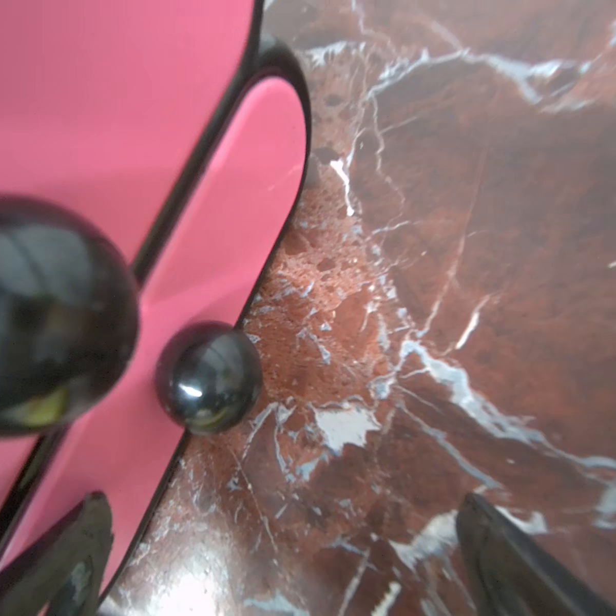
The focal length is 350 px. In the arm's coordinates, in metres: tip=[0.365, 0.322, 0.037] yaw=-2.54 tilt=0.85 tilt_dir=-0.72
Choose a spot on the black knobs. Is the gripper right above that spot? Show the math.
Black knobs: pixel (210, 376)
Spot straight below the gripper: (302, 496)
Offset right in the picture: about -0.015 m
Offset up in the picture: about 0.031 m
Picture right, in the arm's axes = (cos(yaw), sin(yaw)) = (cos(-2.54), sin(-2.54)) = (-0.824, -0.566)
Picture up, in the arm's axes = (-sin(yaw), cos(yaw)) = (0.566, -0.824)
Move = offset right * picture right + offset up * picture up = -0.015 * (-0.824, -0.566) + 0.031 * (0.566, -0.824) = (0.030, -0.017) m
New position = tip + move = (0.365, 0.322) + (0.030, -0.017) = (0.395, 0.305) m
Length of the move = sqrt(0.030^2 + (-0.017)^2) = 0.034 m
Lined up (within 0.02 m)? 0.034 >= 0.02, so no
